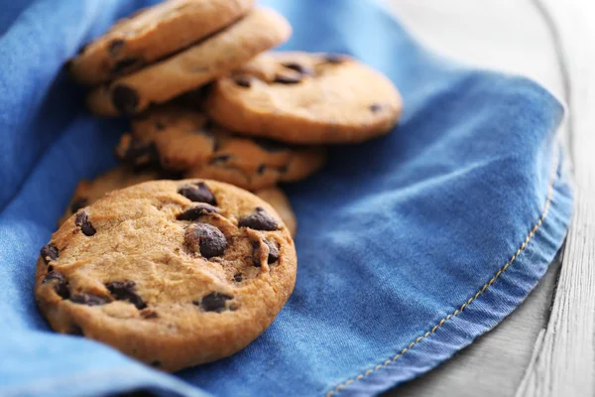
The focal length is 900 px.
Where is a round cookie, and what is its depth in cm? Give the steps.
Position in the image: (168, 271)
Edges: (37, 283), (295, 261)
Size in pixels = √((295 - 37)² + (283 - 261)²) = 259 px
Actual size ≈ 6.2 cm
Depth = focal length × actual size / size in pixels = 900 × 6.2 / 259 = 21.5 cm
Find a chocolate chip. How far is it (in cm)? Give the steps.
Position in the image: (205, 240)
Edges: (185, 231), (226, 247)
Size in pixels = √((226 - 185)² + (247 - 231)²) = 44 px
Actual size ≈ 1.1 cm
Depth = focal length × actual size / size in pixels = 900 × 1.1 / 44 = 22.5 cm
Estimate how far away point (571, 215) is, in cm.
24.9
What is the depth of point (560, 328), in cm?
21.5
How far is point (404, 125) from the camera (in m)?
0.291
